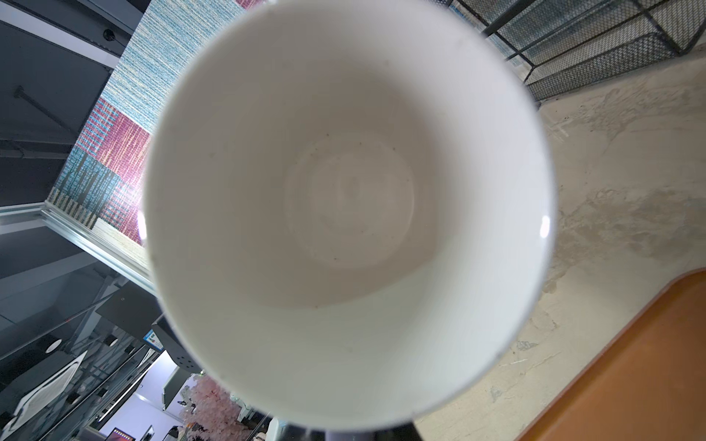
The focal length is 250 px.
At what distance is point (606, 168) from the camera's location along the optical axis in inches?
14.73

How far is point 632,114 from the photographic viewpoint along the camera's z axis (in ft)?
1.283

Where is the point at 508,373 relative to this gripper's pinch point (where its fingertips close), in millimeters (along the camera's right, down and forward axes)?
(210, 140, 230)

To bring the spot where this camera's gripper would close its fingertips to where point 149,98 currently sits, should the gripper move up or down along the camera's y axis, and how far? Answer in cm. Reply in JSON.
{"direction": "up", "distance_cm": 34.3}

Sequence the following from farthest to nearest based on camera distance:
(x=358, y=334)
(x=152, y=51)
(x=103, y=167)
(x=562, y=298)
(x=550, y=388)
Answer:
(x=103, y=167), (x=152, y=51), (x=562, y=298), (x=550, y=388), (x=358, y=334)

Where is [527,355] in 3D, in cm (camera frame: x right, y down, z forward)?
(22.9, 16.6, 31.8)

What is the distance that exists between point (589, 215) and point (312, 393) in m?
0.459

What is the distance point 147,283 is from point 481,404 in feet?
2.756

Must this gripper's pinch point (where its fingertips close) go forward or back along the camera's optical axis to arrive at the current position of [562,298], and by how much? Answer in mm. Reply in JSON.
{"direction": "forward", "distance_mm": 227}

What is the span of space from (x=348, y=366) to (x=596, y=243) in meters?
0.411

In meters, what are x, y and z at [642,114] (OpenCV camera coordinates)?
(0.445, -0.147, 0.375)

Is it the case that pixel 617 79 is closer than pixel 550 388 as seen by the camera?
No

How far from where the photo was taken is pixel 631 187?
0.328 meters

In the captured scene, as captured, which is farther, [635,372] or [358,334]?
[635,372]

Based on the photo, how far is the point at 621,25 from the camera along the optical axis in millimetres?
406

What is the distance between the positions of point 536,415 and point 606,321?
0.122 metres

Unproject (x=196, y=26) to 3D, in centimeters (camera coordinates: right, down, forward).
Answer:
(-38.7, -45.4, 62.9)

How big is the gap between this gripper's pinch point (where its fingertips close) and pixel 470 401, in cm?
35.9

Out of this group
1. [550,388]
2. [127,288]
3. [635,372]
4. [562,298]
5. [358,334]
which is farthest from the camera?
[127,288]

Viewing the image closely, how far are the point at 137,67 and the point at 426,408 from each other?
90.4 centimetres

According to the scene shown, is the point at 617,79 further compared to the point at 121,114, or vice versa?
the point at 121,114

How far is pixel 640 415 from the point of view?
0.211 metres

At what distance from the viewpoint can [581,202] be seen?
0.377 m

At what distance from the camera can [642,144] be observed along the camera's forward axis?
34.8 cm

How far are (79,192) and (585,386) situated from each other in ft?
3.599

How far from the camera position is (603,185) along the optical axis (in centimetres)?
36.3

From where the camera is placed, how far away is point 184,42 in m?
0.634
